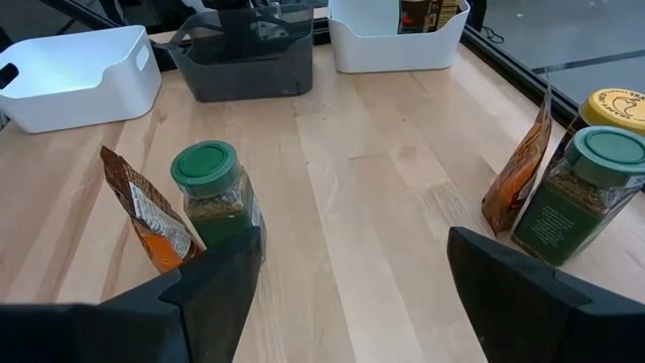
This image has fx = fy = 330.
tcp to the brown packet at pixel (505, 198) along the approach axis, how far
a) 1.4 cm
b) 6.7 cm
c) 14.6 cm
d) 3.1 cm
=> c
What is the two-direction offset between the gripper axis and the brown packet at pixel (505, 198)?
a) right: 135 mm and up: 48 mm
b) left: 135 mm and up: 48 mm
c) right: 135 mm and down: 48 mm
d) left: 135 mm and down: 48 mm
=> c
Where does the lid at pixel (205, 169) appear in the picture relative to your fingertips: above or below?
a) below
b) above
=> b
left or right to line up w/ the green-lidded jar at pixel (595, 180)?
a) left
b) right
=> b
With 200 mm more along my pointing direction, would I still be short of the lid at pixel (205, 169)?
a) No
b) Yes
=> a
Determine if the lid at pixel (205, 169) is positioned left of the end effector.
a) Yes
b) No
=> a
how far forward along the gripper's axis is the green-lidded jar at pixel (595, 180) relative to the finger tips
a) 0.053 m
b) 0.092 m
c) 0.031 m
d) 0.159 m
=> b
